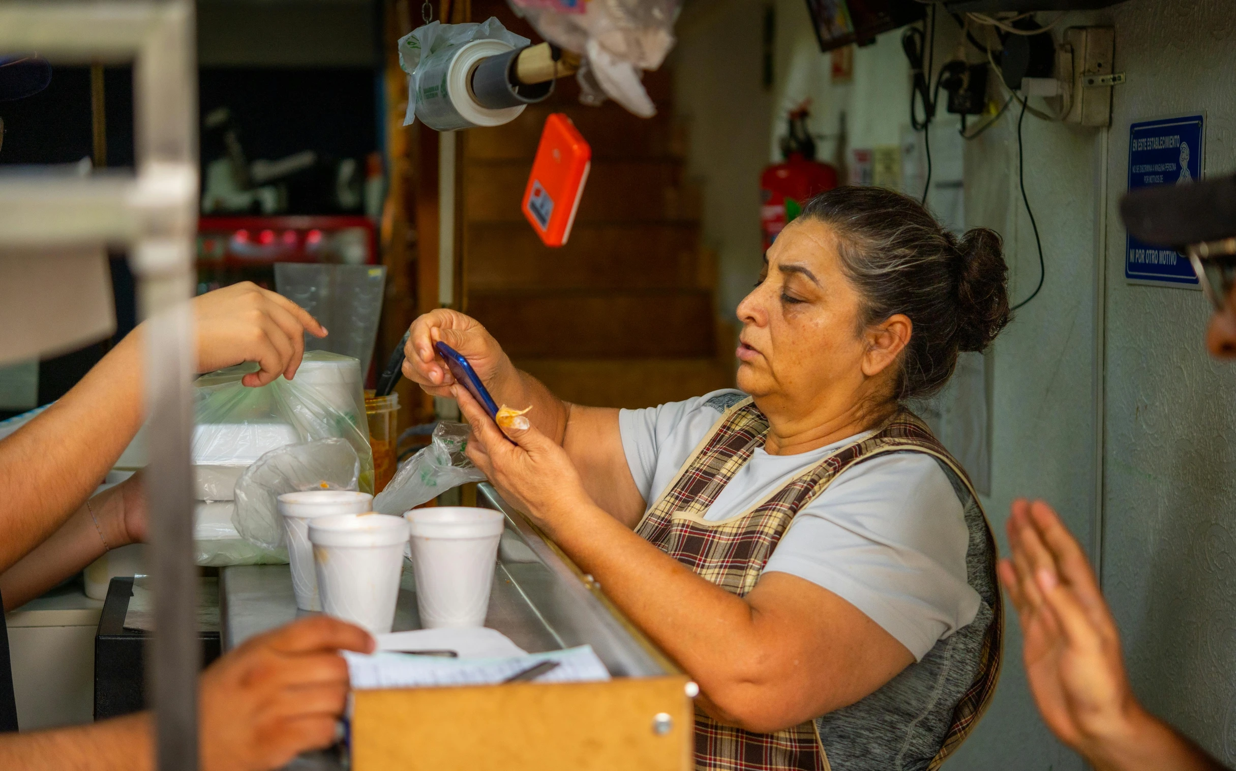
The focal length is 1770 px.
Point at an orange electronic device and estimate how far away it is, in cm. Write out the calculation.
Location: (556, 179)
Opposite edges: (546, 245), (566, 116)
Apparent size = √((566 − 546)² + (245 − 116)²) = 131 px
Actual size ≈ 13.7 cm
Depth = focal length × actual size / apparent size = 1770 × 13.7 / 131 = 185.1 cm
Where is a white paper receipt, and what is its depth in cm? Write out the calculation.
Location: (466, 670)
Opposite edges: (348, 672), (604, 665)
Apparent size = √((604 − 348)² + (672 − 665)²) = 256 px
Actual size ≈ 20.3 cm
Depth = focal length × actual size / apparent size = 1770 × 20.3 / 256 = 140.4 cm
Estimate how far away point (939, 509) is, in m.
1.77
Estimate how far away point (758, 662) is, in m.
1.61
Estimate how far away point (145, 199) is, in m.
1.15
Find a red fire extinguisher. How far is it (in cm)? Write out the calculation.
Location: (792, 178)
Opposite edges: (765, 249), (806, 105)
Apparent size = √((806 − 765)² + (249 − 105)²) = 150 px
Actual size ≈ 26.2 cm
Depth = focal length × actual size / apparent size = 1770 × 26.2 / 150 = 309.2 cm
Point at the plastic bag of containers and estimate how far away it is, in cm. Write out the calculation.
Location: (264, 433)
Opposite edges: (194, 529), (353, 358)
Apparent size = √((353 − 194)² + (529 − 358)²) = 233 px
Actual size ≈ 26.5 cm
Depth = focal length × actual size / apparent size = 1770 × 26.5 / 233 = 201.3 cm
